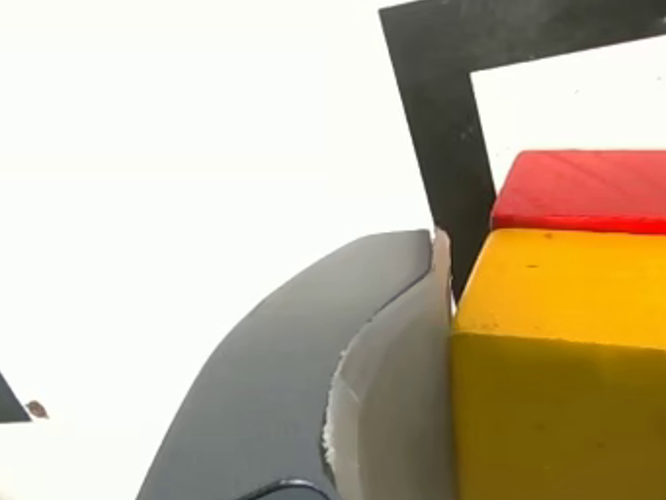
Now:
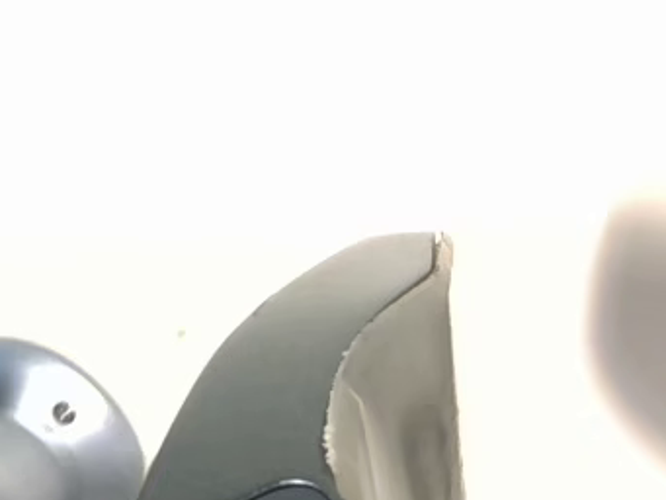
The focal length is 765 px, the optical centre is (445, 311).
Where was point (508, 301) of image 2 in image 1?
out of view
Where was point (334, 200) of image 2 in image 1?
out of view
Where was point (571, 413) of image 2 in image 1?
[79, 2]
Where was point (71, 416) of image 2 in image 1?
out of view
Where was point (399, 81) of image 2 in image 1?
out of view
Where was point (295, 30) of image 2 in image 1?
out of view
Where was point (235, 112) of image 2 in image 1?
out of view
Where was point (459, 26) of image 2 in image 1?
out of view
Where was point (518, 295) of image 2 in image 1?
out of view
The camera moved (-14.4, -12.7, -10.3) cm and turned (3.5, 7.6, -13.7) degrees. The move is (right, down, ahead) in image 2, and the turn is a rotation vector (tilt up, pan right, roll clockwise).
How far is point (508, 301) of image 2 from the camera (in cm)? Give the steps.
In image 1: out of view, so can't triangulate
Depth by eye ~ 27.3 cm
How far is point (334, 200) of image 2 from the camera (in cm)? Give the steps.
In image 1: out of view, so can't triangulate
Depth by eye ~ 27.1 cm
